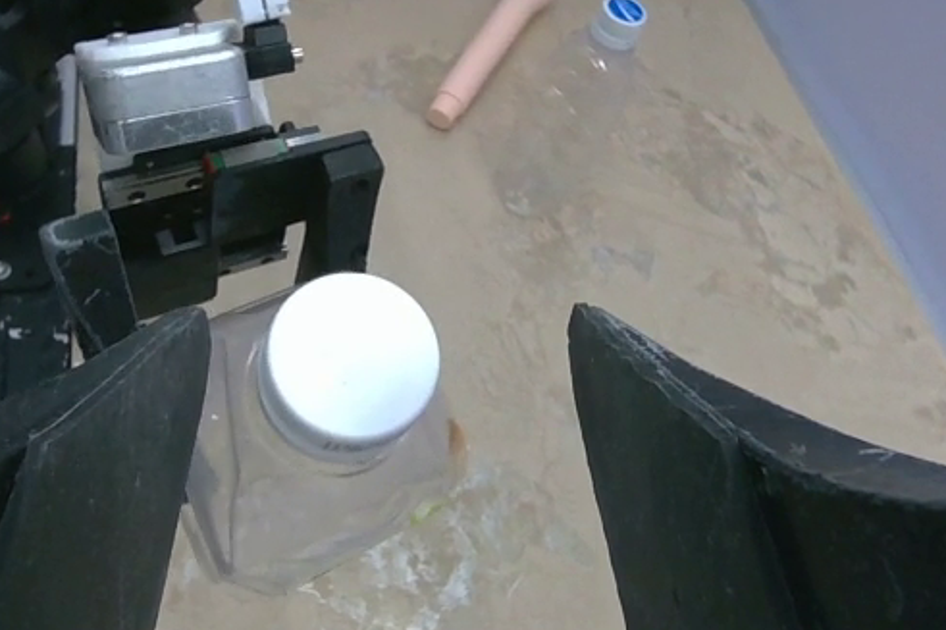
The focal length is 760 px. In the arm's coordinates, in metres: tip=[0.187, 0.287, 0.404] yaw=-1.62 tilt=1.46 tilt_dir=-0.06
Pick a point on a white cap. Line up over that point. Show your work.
White cap: at (351, 349)
Where the gripper would land: (376, 359)
Gap right in the image: about -0.005 m
Gap up in the image: about 0.002 m
Image right, in the arm's axes = (cos(yaw), sin(yaw)) = (cos(-1.62), sin(-1.62)) = (-0.049, -0.999)
Image up, in the arm's axes = (-sin(yaw), cos(yaw)) = (0.999, -0.049)
Move = gap right * image right + gap up * image up = -0.005 * (-0.049, -0.999) + 0.002 * (0.999, -0.049) = (0.002, 0.005) m
New position = tip + move = (0.187, 0.287) + (0.002, 0.005) = (0.189, 0.292) m
Distance to move = sqrt(0.002^2 + 0.005^2) = 0.005 m
Lined up before the move (within 0.02 m)? 0.005 < 0.02, so yes
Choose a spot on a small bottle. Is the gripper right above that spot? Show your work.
Small bottle: at (322, 455)
Where the gripper would land: (376, 359)
Gap right in the image: about -0.009 m
Gap up in the image: about -0.017 m
Image right, in the arm's axes = (cos(yaw), sin(yaw)) = (cos(-1.62), sin(-1.62)) = (-0.049, -0.999)
Image up, in the arm's axes = (-sin(yaw), cos(yaw)) = (0.999, -0.049)
Move = gap right * image right + gap up * image up = -0.009 * (-0.049, -0.999) + (-0.017) * (0.999, -0.049) = (-0.017, 0.010) m
New position = tip + move = (0.187, 0.287) + (-0.017, 0.010) = (0.170, 0.297) m
Distance to move = sqrt((-0.017)^2 + 0.010^2) = 0.01972 m
Lined up (within 0.02 m)? 0.01972 < 0.02, so yes
